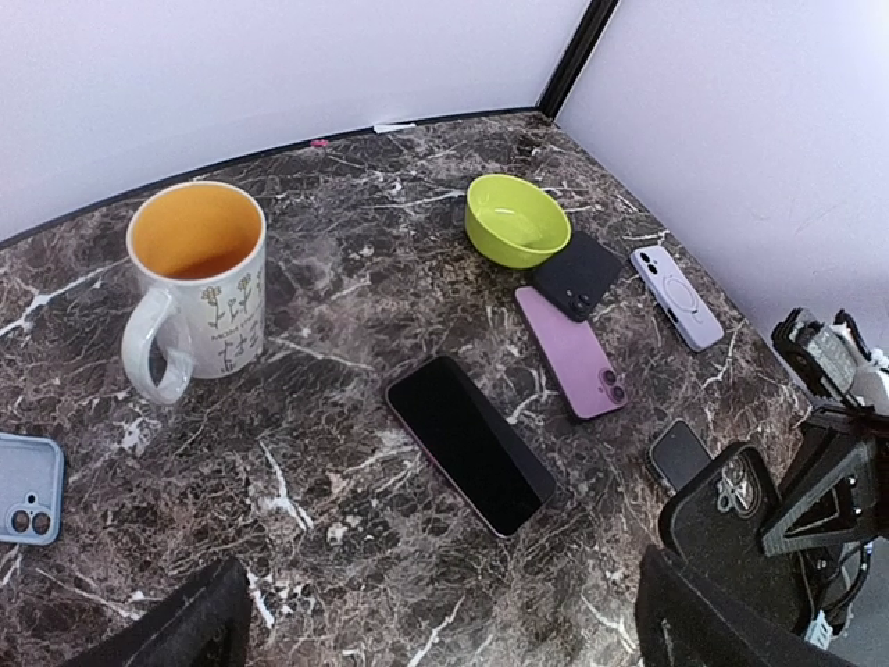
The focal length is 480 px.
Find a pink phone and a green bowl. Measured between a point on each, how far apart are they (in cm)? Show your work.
Pink phone: pixel (572, 350), depth ≈ 44.0 cm
Green bowl: pixel (517, 225), depth ≈ 50.7 cm
Offset across the image ≈ 14.0 cm
Depth offset = 50.7 − 44.0 = 6.7 cm
Total distance = √(offset across the image² + depth offset²) = √(14.0² + 6.7²) = 15.5 cm
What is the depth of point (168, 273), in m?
0.30
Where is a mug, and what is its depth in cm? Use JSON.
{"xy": [196, 239], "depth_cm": 30.2}
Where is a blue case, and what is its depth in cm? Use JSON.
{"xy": [32, 462], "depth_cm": 24.5}
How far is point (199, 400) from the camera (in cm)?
31.9
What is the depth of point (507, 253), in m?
0.44
